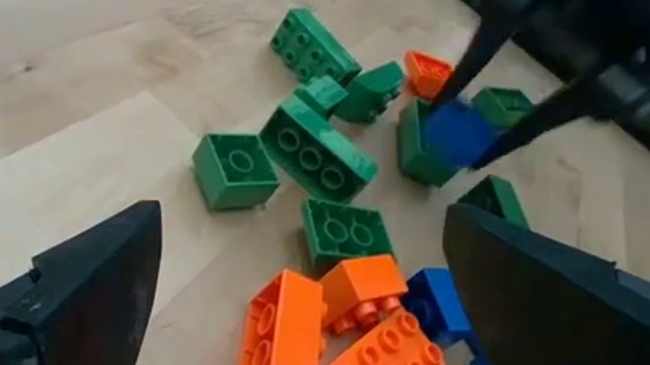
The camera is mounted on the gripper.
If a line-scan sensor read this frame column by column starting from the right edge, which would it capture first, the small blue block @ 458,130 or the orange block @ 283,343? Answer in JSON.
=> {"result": "the small blue block"}
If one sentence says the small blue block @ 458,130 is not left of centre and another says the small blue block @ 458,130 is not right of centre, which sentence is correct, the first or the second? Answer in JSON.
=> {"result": "the first"}
